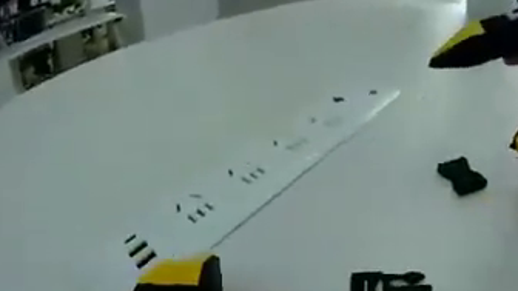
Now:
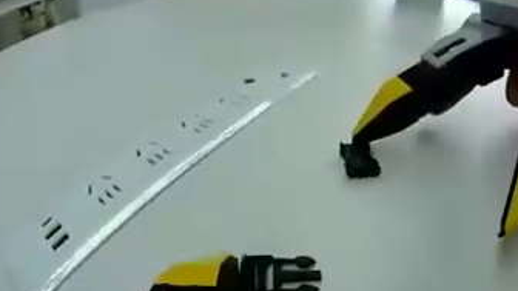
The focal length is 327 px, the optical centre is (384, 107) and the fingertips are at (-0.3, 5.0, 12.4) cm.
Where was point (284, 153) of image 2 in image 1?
[384, 170]
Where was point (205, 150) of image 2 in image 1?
[303, 167]
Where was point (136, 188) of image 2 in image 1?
[230, 206]
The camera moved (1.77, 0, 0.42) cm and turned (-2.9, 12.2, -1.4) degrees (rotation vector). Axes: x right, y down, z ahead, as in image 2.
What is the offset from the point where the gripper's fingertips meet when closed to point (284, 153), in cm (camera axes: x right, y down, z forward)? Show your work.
Same point in image 1: (384, 170)
Lens distortion: too large to triangulate
Estimated depth ~ 19.2 cm
Right of the camera ~ -6.1 cm
Down from the camera ~ 2.8 cm
From the fingertips = (right, down, depth) - fingertips = (-6.1, 2.8, 19.2) - (-0.3, 5.0, 12.4) = (-5.8, -2.2, 6.8) cm
Would the fingertips close on that exact spot? no
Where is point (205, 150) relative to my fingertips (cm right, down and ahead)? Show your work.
Same point in image 1: (303, 167)
Lens distortion: too large to triangulate
Estimated depth ~ 18.1 cm
Right of the camera ~ -11.2 cm
Down from the camera ~ 2.6 cm
From the fingertips = (right, down, depth) - fingertips = (-11.2, 2.6, 18.1) - (-0.3, 5.0, 12.4) = (-10.9, -2.4, 5.7) cm
Would the fingertips close on that exact spot? no
